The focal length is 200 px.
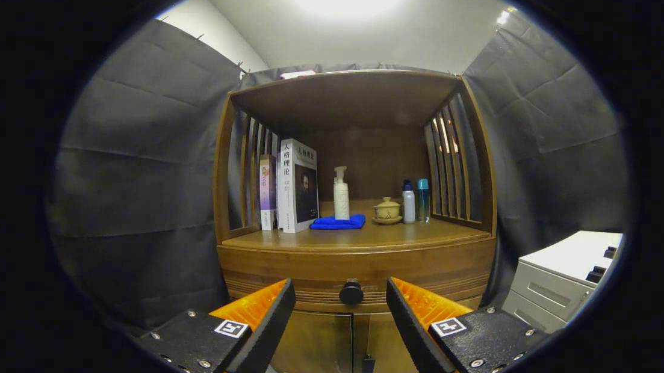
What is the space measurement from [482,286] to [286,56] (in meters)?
2.64

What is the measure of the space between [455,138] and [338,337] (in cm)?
56.1

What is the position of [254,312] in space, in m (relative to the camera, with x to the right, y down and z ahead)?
(-0.046, 0.083, 0.085)

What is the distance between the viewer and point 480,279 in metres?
0.24

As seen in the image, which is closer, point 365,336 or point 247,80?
point 365,336

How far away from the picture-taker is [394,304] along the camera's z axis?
0.11 metres

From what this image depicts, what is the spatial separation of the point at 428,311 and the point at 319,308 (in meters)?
0.27

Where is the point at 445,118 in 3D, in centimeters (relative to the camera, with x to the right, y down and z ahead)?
(30.4, -21.9, 44.4)

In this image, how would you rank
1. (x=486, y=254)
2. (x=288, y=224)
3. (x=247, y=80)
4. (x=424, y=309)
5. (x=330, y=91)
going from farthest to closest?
1. (x=247, y=80)
2. (x=288, y=224)
3. (x=330, y=91)
4. (x=486, y=254)
5. (x=424, y=309)

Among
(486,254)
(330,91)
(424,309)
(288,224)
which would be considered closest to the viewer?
(424,309)

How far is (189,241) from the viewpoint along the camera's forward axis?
707 millimetres

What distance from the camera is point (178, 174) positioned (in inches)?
29.12

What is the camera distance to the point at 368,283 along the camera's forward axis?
10.88 inches

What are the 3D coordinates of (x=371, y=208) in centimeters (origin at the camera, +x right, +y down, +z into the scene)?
(13.0, 8.3, 64.1)

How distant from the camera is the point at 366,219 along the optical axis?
24.77 inches

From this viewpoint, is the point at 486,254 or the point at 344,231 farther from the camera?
the point at 344,231

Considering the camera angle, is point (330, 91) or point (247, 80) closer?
point (330, 91)

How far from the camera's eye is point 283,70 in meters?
1.40

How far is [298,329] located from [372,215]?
1.510ft

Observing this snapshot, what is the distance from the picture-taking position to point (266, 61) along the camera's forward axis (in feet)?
5.82

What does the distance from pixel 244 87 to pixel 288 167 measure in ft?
4.44

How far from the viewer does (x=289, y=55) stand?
1775 mm

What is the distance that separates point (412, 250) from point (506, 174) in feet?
3.50
